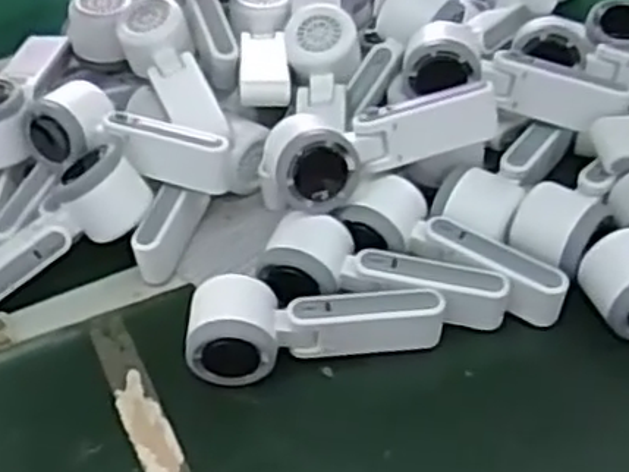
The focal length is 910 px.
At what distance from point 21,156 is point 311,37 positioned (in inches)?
9.71

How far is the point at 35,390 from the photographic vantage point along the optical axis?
606 mm

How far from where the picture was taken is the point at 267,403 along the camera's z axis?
1.952ft

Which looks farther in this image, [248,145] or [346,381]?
[248,145]

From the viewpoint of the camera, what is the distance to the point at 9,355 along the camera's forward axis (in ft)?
2.069

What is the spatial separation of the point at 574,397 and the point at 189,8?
44.6 cm

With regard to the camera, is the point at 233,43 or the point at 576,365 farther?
the point at 233,43

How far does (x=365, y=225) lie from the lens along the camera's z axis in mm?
640

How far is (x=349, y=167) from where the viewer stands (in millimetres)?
625

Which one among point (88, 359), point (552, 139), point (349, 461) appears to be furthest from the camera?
point (552, 139)

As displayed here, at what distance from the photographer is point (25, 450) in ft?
1.879

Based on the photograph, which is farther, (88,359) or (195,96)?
(195,96)

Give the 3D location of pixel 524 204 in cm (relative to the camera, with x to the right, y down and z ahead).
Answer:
(14.5, -2.2, 64.0)

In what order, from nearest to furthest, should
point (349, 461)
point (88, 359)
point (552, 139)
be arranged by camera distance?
point (349, 461) < point (88, 359) < point (552, 139)

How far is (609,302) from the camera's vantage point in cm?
59.6

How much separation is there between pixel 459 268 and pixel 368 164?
0.098 metres

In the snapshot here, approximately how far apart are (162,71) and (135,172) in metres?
0.103

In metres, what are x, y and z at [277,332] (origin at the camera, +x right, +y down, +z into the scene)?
(-0.024, 0.062, 0.589)

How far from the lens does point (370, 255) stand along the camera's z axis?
0.617 meters

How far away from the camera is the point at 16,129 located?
70.2cm

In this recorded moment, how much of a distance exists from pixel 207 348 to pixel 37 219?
0.194 metres

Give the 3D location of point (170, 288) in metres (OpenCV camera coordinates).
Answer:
(-0.106, 0.038, 0.668)

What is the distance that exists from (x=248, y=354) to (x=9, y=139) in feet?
0.901
